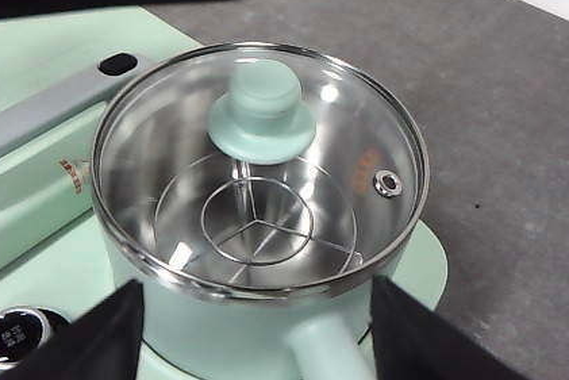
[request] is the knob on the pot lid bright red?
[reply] No, the knob on the lid is pale mint green.
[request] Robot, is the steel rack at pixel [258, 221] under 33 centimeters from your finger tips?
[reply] yes
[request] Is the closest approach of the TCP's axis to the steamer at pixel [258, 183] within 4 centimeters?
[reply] no
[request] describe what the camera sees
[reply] A mint green pot with a clear lid and a wire rack visible inside sits on a matching green appliance, on a grey surface, with dark gripper fingers at the bottom edge.
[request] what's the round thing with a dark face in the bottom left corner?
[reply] It looks like a control dial with a dark face and a shiny silver rim.
